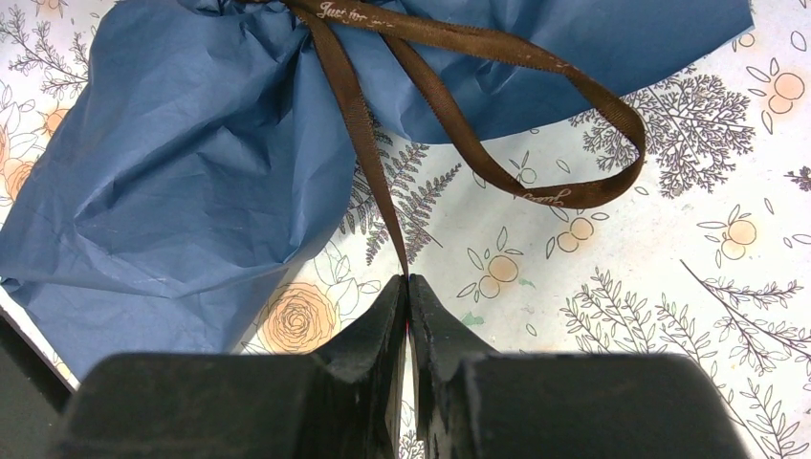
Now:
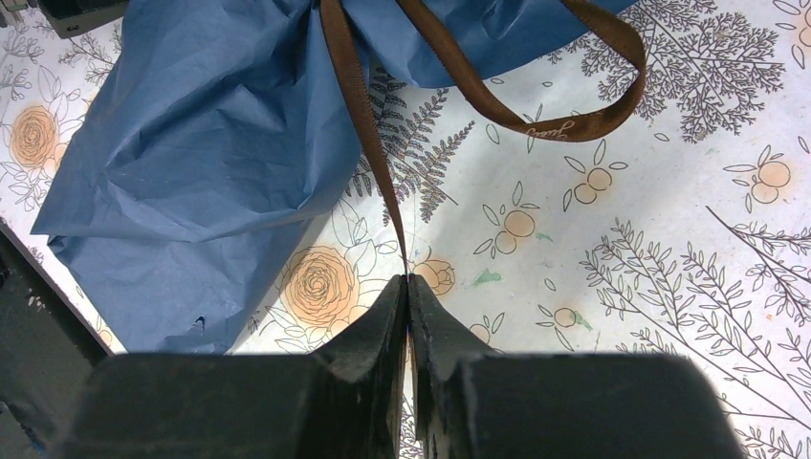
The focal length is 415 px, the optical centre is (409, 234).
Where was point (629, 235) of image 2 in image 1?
[608, 284]
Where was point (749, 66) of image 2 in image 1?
[723, 128]
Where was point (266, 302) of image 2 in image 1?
[242, 339]
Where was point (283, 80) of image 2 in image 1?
[267, 121]
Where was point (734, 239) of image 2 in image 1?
[704, 292]
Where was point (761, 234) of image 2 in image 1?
[729, 289]
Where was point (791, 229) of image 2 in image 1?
[755, 285]
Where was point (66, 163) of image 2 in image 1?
[24, 199]
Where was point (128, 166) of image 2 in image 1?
[100, 217]
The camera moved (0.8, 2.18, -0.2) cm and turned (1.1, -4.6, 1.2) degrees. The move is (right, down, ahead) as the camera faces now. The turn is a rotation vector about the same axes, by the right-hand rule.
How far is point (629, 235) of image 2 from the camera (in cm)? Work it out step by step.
Match in image 1: (608, 284)
Lens distortion: small
With the camera's turn undone = (608, 284) rotated by (-1.1, 4.6, -1.2) degrees = (652, 290)
Shift in y = 290 − 235 = 55 px
Pixels from centre = 290 − 234 = 56 px
Depth = (focal length × move down − pixels from centre × move ahead) ÷ shift = (415 × 2.18 − 56 × (-0.2)) ÷ 55 = (904.7 − (-11.2)) ÷ 55 = 915.9 ÷ 55 = 16.7 cm
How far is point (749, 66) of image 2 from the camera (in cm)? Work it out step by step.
Match in image 1: (723, 128)
Lens distortion: small
With the camera's turn undone = (723, 128) rotated by (-1.1, 4.6, -1.2) degrees = (775, 122)
Shift in y = 122 − 66 = 56 px
Pixels from centre = 122 − 234 = -112 px
Depth = (focal length × move down − pixels from centre × move ahead) ÷ shift = (415 × 2.18 − (-112) × (-0.2)) ÷ 56 = (904.7 − 22.4) ÷ 56 = 882.3 ÷ 56 = 15.8 cm
